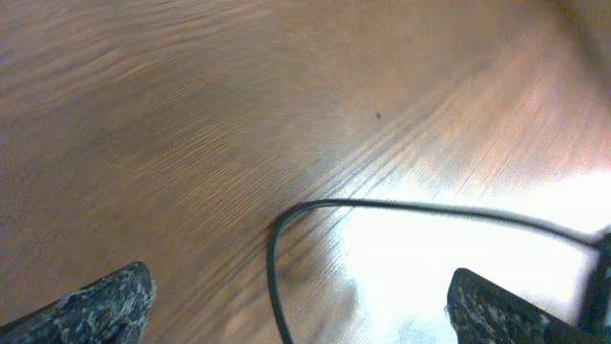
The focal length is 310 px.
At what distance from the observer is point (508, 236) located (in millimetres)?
348

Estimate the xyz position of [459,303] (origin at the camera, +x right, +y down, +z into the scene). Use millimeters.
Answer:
(45, 39, 91)

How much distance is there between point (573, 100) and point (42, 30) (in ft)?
2.309

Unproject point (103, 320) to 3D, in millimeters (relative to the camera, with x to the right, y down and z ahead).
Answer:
(-48, 35, 72)

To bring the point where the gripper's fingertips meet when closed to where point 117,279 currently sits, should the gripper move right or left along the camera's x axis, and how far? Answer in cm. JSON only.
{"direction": "left", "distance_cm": 4.7}

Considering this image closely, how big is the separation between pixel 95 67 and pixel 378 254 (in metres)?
0.238

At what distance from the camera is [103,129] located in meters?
0.179

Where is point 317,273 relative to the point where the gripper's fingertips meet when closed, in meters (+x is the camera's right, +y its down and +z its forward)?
(0.009, 0.040, 0.130)

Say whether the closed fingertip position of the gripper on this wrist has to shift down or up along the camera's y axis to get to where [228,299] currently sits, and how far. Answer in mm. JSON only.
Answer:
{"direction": "down", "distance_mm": 45}

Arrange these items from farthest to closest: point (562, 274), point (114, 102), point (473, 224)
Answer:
point (562, 274), point (473, 224), point (114, 102)

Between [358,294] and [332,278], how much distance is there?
2.7 cm

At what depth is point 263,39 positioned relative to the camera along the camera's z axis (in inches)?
9.70

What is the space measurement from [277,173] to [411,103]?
172 millimetres

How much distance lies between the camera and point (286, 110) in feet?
0.795

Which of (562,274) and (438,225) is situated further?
(562,274)

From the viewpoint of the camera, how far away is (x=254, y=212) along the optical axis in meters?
0.212

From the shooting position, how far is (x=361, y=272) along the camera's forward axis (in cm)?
24.3

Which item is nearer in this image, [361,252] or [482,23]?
[361,252]

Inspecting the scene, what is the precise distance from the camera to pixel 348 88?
0.916 feet

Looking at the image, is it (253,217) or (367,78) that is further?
(367,78)

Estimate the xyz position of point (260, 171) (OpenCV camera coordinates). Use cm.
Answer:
(-3.3, -0.1, 22.0)

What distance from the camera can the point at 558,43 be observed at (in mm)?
551

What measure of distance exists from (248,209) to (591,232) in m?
0.522

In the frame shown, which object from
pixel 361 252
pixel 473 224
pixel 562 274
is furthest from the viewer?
pixel 562 274

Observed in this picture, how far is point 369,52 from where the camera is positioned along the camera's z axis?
0.994 ft

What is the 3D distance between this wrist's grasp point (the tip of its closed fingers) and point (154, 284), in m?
0.120

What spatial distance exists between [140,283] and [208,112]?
14.5 cm
